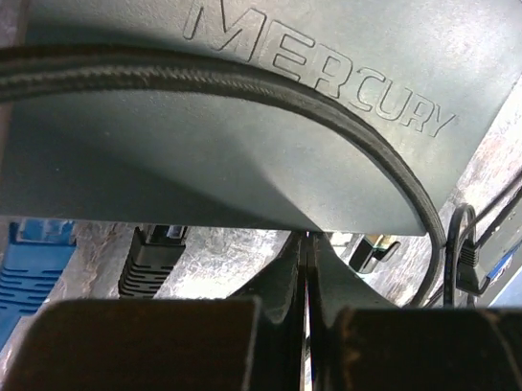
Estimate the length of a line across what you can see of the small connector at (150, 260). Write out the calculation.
Real size ≈ 1.3 cm
Endpoints: (129, 254), (173, 267)
Size in the image = √((173 − 129)² + (267 − 254)²) = 46 px
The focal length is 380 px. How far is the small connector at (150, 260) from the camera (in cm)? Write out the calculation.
Depth = focal length × real size ÷ size in the image = 380 × 1.3 ÷ 46 = 10.7 cm
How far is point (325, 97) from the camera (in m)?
0.103
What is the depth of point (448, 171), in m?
0.163
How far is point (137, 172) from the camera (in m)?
0.082
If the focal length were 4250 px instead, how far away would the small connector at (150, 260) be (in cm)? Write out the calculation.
Depth = focal length × real size ÷ size in the image = 4250 × 1.3 ÷ 46 = 120.1 cm
